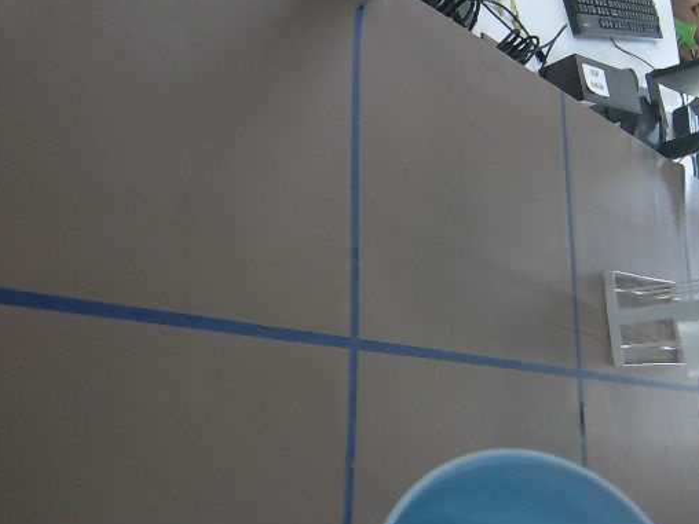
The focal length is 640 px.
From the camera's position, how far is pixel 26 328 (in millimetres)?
382

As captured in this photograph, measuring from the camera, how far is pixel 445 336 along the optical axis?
0.65 meters

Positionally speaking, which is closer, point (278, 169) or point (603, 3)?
point (278, 169)

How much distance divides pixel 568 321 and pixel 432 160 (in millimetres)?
299

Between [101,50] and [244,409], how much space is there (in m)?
0.28

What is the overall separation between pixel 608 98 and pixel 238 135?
2.731ft

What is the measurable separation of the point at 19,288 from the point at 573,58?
3.131ft

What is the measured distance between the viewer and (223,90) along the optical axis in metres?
0.52

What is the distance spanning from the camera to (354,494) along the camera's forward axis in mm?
536

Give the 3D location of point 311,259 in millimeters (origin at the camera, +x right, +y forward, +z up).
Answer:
(-33, 548, 2)

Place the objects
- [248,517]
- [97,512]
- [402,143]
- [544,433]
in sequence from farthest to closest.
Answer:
[544,433], [402,143], [248,517], [97,512]

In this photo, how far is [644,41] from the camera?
1.49 metres

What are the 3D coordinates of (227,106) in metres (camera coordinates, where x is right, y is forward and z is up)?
(-0.099, 0.514, 0.126)

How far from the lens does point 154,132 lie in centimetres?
46.5

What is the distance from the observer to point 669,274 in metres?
1.07

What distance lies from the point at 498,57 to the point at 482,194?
0.20 meters

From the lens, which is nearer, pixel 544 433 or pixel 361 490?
pixel 361 490

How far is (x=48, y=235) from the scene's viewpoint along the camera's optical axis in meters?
0.40

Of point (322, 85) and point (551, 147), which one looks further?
point (551, 147)

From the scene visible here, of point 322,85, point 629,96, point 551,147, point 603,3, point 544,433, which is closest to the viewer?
point 322,85

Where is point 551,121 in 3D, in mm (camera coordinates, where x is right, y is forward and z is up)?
(275, 887, 192)

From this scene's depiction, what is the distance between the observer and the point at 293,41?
57.8cm

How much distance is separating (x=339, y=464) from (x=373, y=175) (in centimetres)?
26.9
